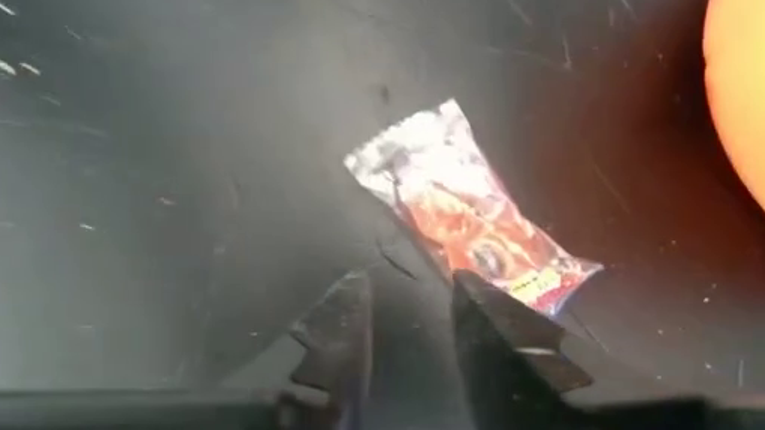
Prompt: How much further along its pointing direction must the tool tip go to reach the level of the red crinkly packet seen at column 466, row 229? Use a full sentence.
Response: The approach-axis offset between the TCP and the red crinkly packet seen at column 466, row 229 is 45 mm.

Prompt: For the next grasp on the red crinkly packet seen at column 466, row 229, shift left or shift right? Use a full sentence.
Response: From the hand's current position, the red crinkly packet seen at column 466, row 229 is to the right.

